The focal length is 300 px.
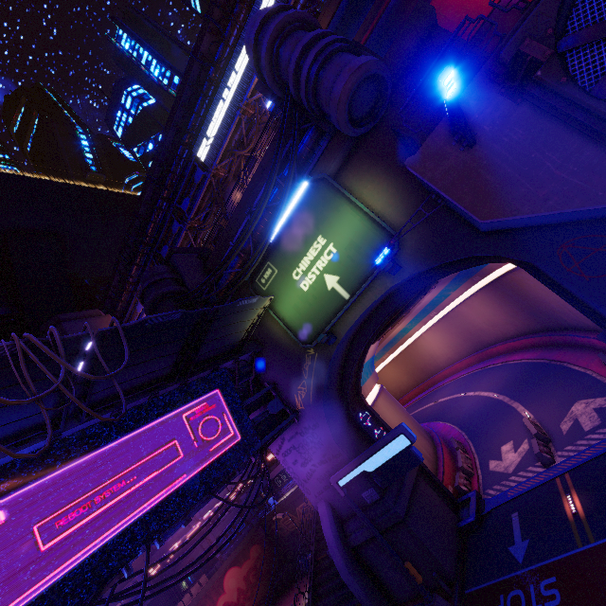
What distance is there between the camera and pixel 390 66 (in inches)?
508

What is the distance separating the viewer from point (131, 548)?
378 inches

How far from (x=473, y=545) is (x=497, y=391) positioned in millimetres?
17318

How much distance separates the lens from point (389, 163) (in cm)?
1383

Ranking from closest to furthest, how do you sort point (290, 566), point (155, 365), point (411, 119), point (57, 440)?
1. point (57, 440)
2. point (155, 365)
3. point (411, 119)
4. point (290, 566)

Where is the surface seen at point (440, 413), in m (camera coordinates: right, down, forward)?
(17.01, 13.62, 37.41)

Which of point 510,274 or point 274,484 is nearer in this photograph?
point 510,274

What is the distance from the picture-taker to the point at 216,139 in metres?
36.4

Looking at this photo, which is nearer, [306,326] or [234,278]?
[306,326]

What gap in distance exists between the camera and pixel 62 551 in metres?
8.48

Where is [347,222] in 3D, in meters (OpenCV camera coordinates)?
(2.16, -3.84, 14.54)

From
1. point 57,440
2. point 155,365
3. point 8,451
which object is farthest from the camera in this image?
point 155,365

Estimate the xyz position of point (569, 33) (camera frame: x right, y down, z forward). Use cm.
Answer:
(568, -574, 646)

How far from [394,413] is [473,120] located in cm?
2233

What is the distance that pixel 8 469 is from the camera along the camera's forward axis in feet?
27.8

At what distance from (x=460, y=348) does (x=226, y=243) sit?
36.8 meters

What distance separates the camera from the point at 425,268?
44.9 feet

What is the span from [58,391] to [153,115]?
8982 cm

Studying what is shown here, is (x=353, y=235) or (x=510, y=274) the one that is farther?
(x=510, y=274)

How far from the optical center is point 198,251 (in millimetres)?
26797

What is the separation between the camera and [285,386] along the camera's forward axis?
1862cm

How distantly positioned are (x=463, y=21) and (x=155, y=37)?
337 ft

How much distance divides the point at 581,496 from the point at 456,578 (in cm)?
693
